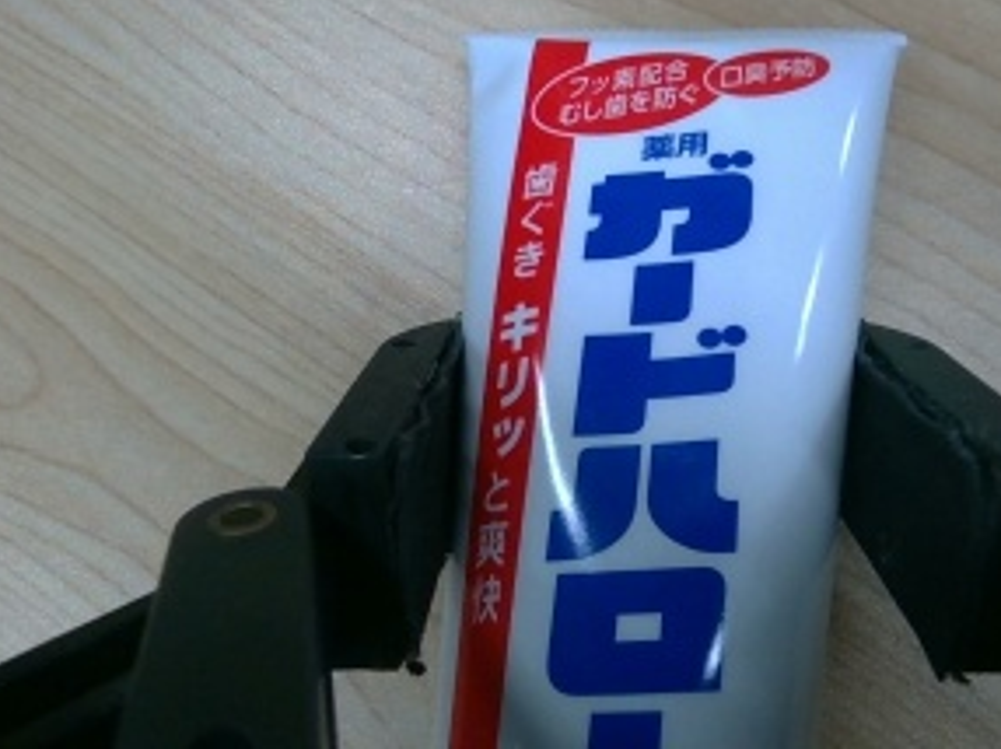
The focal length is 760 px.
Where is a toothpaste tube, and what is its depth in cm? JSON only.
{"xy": [673, 148], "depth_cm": 9.6}
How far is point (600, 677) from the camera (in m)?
0.078
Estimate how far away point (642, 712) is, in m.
0.077
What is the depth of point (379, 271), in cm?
11.7
